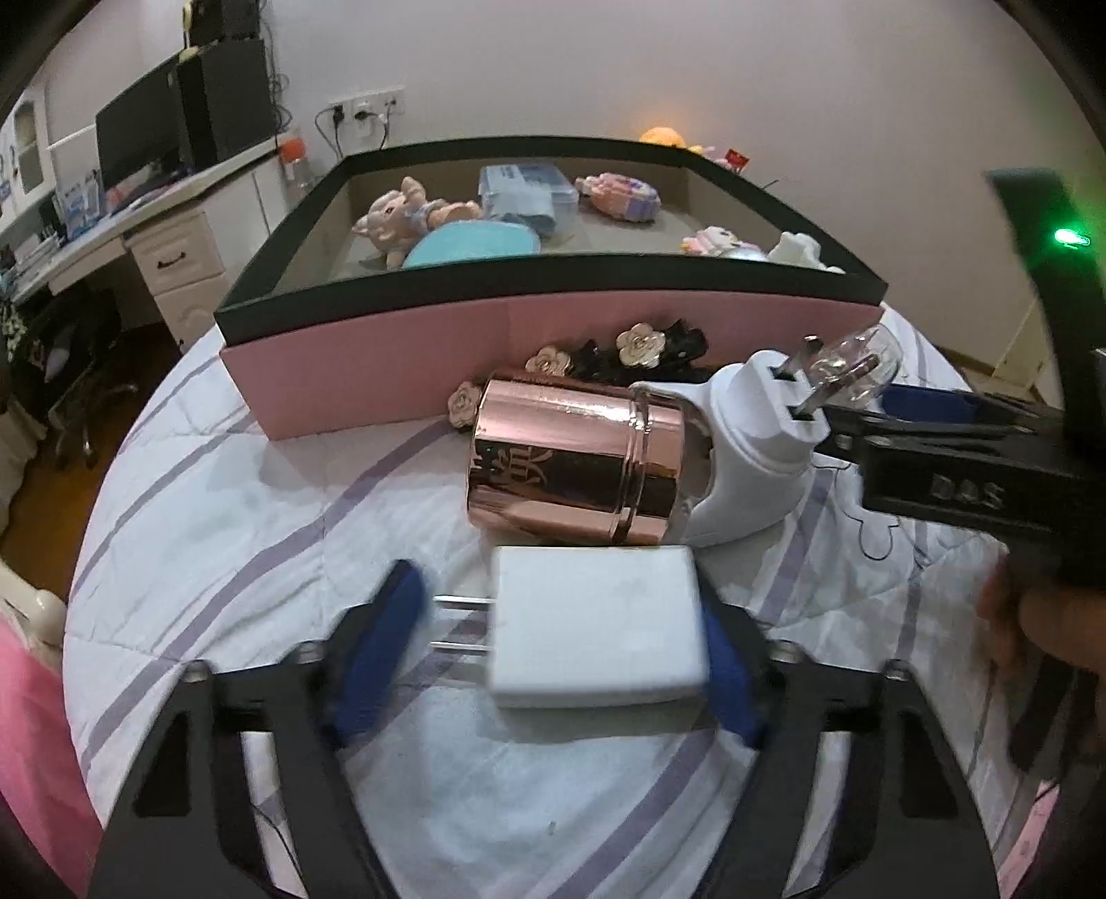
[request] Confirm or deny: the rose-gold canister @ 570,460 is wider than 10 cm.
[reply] No
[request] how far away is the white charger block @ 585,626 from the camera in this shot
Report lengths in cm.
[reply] It's 9 cm away.
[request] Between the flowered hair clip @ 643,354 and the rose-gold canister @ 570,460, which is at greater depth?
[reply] It would be the flowered hair clip.
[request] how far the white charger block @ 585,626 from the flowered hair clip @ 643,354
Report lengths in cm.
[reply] Somewhere around 9 cm.
